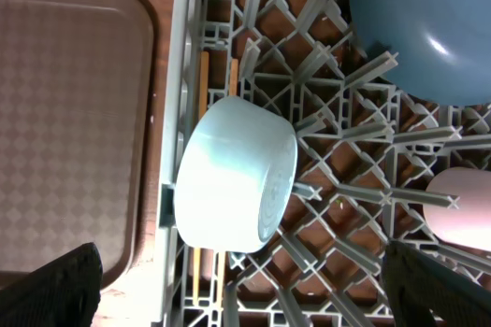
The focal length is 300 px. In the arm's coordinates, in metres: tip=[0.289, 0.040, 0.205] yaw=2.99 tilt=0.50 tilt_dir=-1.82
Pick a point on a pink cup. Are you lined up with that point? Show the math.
Pink cup: pixel (485, 210)
Where the gripper would land: (227, 224)
Gap right in the picture ≈ 0.199 m
Gap up in the picture ≈ 0.005 m
Picture right, in the arm's axes = (cos(yaw), sin(yaw)) = (cos(2.99), sin(2.99)) = (-0.989, 0.151)
Picture up, in the arm's axes = (-sin(yaw), cos(yaw)) = (-0.151, -0.989)
Move = gap right * picture right + gap up * picture up = 0.199 * (-0.989, 0.151) + 0.005 * (-0.151, -0.989) = (-0.198, 0.025) m
Goal = tip + move = (0.289, 0.040) + (-0.198, 0.025) = (0.091, 0.065) m
Distance to move = sqrt((-0.198)^2 + 0.025^2) = 0.200 m
Lined up (within 0.02 m)? 0.200 >= 0.02, so no
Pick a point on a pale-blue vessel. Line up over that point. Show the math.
Pale-blue vessel: pixel (236, 173)
Where the gripper would land: (227, 224)
Gap right in the picture ≈ 0.004 m
Gap up in the picture ≈ 0.031 m
Picture right, in the arm's axes = (cos(yaw), sin(yaw)) = (cos(2.99), sin(2.99)) = (-0.989, 0.151)
Picture up, in the arm's axes = (-sin(yaw), cos(yaw)) = (-0.151, -0.989)
Move = gap right * picture right + gap up * picture up = 0.004 * (-0.989, 0.151) + 0.031 * (-0.151, -0.989) = (-0.009, -0.030) m
Goal = tip + move = (0.289, 0.040) + (-0.009, -0.030) = (0.280, 0.010) m
Distance to move = sqrt((-0.009)^2 + (-0.030)^2) = 0.031 m
Lined up before moving (within 0.02 m)? 0.031 >= 0.02, so no
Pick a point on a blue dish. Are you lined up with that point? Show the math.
Blue dish: pixel (443, 37)
Where the gripper would land: (227, 224)
Gap right in the picture ≈ 0.159 m
Gap up in the picture ≈ 0.133 m
Picture right, in the arm's axes = (cos(yaw), sin(yaw)) = (cos(2.99), sin(2.99)) = (-0.989, 0.151)
Picture up, in the arm's axes = (-sin(yaw), cos(yaw)) = (-0.151, -0.989)
Move = gap right * picture right + gap up * picture up = 0.159 * (-0.989, 0.151) + 0.133 * (-0.151, -0.989) = (-0.177, -0.108) m
Goal = tip + move = (0.289, 0.040) + (-0.177, -0.108) = (0.112, -0.068) m
Distance to move = sqrt((-0.177)^2 + (-0.108)^2) = 0.207 m
Lined up (within 0.02 m)? 0.207 >= 0.02, so no
